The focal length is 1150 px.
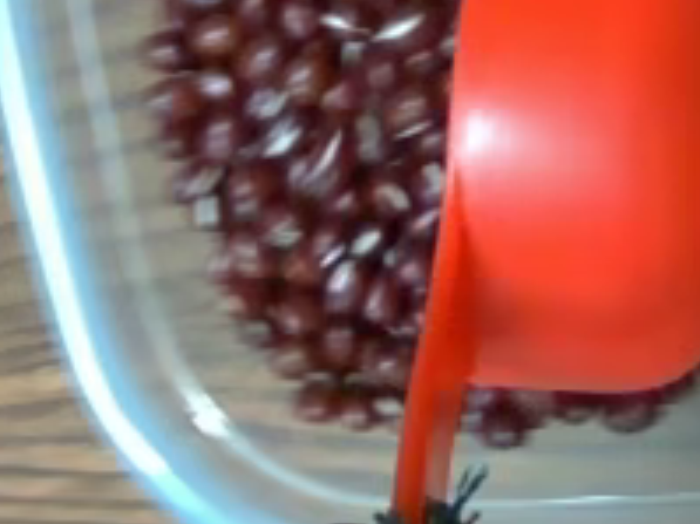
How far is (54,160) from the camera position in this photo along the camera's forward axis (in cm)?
14.4

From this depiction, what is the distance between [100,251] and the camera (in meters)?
0.148

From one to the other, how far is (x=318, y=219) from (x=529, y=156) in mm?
55

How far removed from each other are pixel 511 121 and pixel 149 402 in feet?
0.221

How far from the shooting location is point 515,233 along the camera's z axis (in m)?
0.106

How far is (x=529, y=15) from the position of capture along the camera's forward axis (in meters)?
0.107

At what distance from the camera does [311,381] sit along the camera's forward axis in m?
0.166

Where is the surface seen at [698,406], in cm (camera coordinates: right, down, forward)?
(6.0, 2.5, 19.5)

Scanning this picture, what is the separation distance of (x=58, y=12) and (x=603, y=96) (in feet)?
0.238

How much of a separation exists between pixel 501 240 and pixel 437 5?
4.5 centimetres

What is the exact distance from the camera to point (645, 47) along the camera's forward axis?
0.345 ft

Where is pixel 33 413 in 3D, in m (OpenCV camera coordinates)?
(-0.067, 0.032, 0.254)

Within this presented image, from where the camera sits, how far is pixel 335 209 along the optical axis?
0.504 feet

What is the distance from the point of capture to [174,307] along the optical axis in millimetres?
160

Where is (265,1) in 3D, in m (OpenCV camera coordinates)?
(-0.011, -0.035, 0.150)

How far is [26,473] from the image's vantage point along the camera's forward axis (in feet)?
0.851
